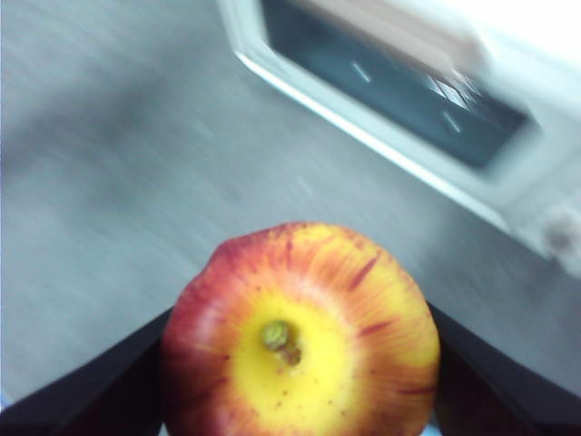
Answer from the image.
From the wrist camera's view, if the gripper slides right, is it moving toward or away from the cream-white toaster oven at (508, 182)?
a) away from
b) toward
b) toward
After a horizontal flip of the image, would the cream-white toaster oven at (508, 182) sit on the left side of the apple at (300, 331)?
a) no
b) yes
b) yes
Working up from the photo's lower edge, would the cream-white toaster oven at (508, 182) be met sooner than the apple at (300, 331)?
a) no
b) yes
a) no
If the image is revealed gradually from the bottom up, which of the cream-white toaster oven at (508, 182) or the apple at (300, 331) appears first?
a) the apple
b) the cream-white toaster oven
a) the apple
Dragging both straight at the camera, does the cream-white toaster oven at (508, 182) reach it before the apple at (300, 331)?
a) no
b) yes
a) no
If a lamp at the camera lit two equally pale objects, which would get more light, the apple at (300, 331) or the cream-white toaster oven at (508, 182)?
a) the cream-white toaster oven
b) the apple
b) the apple
